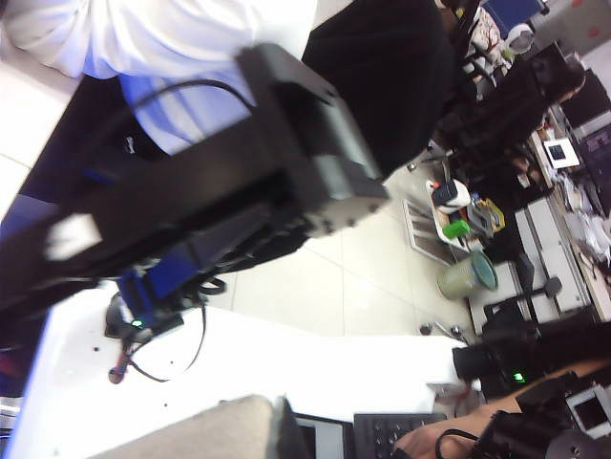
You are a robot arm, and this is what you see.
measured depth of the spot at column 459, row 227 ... 1376 millimetres
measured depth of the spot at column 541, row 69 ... 1505 millimetres
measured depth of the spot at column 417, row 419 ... 529 millimetres
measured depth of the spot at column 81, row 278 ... 215 millimetres
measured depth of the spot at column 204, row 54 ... 583 millimetres
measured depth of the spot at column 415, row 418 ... 529 millimetres
